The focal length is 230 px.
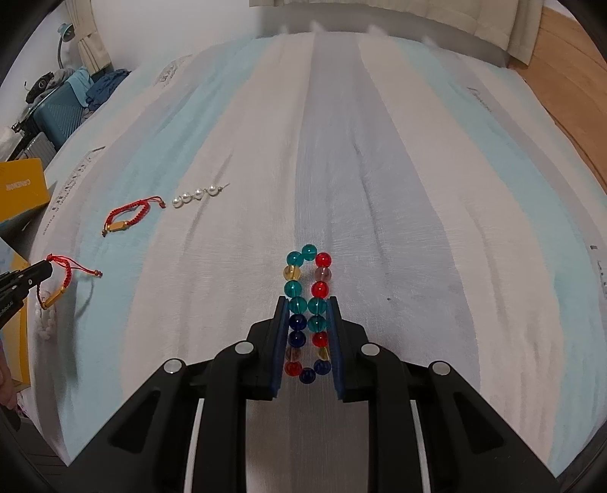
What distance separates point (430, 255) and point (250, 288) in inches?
6.09

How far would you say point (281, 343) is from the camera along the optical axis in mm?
82

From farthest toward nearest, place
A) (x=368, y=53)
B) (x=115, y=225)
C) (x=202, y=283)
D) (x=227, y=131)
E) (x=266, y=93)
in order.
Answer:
(x=368, y=53) → (x=266, y=93) → (x=227, y=131) → (x=115, y=225) → (x=202, y=283)

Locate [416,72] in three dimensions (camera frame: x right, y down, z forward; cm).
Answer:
(30.0, -49.2, 46.8)

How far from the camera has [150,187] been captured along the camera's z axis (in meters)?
0.25

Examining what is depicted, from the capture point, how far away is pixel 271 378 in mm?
63

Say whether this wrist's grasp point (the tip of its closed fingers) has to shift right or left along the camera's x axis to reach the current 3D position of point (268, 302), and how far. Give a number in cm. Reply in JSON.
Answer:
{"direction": "left", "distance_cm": 3.2}

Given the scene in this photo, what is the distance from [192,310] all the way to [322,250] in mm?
117

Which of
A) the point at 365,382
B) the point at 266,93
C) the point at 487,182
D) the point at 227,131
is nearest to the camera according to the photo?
the point at 365,382

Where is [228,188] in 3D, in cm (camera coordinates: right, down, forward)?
(-8.8, -6.3, 23.5)

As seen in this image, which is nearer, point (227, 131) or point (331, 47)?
point (227, 131)

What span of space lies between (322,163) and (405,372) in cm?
23.2

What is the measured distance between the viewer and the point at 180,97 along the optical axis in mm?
424

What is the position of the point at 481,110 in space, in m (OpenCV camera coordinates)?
(0.424, -0.338, 0.385)

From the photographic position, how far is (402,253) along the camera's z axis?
0.19 m

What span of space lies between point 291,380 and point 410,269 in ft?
0.41

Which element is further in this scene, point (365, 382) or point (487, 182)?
point (487, 182)

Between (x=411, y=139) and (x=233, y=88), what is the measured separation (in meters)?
0.39

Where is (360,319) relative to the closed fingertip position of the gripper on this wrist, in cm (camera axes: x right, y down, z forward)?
(3.5, 1.7, 3.2)

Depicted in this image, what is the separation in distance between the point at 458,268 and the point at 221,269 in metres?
0.21

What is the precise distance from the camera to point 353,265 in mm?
183

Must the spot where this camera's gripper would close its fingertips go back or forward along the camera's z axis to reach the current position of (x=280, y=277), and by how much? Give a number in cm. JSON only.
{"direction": "forward", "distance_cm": 5.0}

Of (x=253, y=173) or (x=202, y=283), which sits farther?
(x=253, y=173)

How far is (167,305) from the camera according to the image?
0.548 ft

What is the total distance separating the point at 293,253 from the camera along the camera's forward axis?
141mm

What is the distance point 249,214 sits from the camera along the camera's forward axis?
213 millimetres

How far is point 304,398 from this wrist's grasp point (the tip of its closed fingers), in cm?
6.7
